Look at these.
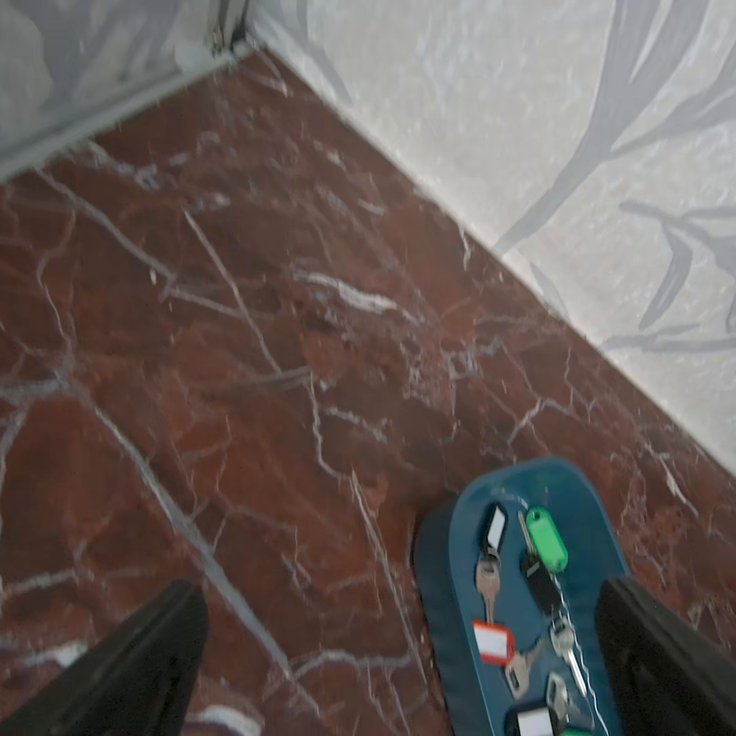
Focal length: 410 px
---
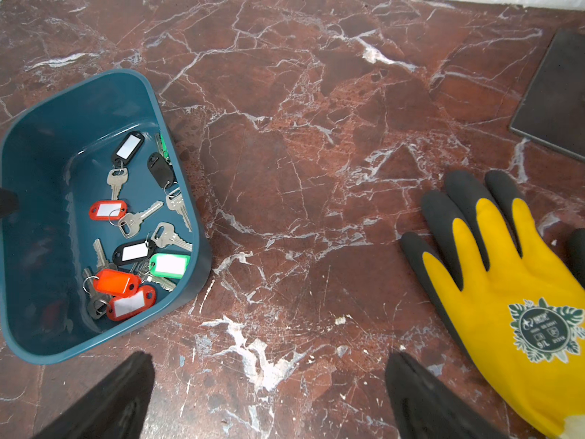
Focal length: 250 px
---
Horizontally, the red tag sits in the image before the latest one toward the right.
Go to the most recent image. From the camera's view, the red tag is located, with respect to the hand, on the left.
